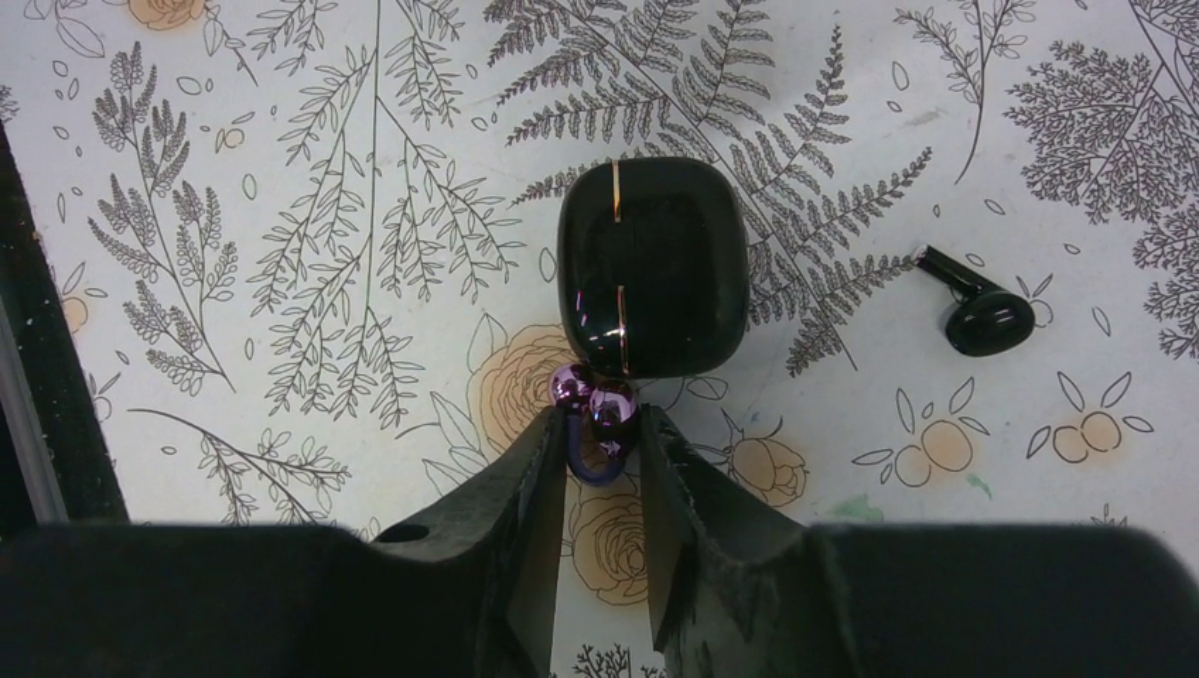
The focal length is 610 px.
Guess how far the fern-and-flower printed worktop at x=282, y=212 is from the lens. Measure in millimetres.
The fern-and-flower printed worktop at x=282, y=212 sits about 171 mm away.
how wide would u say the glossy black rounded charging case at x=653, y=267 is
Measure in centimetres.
Something like 4.4 cm.
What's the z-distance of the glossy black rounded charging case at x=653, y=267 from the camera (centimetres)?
13.8 cm, roughly.
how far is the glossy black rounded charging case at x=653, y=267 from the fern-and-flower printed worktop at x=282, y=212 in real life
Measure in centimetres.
Approximately 10.9 cm.
